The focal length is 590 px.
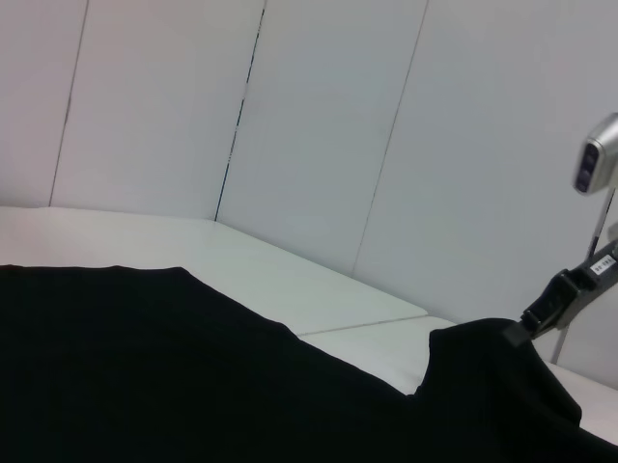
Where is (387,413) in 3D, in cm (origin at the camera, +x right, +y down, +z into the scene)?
(7.7, 16.1, 53.3)

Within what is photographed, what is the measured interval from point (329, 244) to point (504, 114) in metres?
0.397

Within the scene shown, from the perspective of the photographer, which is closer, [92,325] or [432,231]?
[92,325]

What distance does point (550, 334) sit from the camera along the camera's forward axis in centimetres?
89.8

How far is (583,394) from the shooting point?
0.777 m

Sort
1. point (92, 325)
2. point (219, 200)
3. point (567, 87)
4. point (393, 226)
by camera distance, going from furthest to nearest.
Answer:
point (219, 200) > point (393, 226) > point (567, 87) > point (92, 325)

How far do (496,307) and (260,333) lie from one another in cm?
46.8

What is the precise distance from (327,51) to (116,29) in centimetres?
39.7

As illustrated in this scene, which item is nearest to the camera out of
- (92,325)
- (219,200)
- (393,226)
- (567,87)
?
(92,325)

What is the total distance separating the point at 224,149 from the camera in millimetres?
1290

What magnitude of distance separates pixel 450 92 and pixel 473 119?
0.216ft

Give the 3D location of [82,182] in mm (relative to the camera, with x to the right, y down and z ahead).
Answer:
(-397, -95, 1070)

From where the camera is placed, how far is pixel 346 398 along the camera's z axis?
0.544 m

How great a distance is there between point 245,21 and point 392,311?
68.8cm

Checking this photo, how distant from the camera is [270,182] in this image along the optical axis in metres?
1.242

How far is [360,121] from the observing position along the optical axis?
44.08 inches

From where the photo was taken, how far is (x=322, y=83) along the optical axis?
1173 millimetres

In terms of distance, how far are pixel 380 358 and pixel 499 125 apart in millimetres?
475

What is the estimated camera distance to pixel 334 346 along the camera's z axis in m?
0.702

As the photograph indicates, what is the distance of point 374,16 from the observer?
1.110 m

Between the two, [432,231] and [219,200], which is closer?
[432,231]

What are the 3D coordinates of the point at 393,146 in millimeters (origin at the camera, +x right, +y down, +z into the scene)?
(167, -164, 1078)
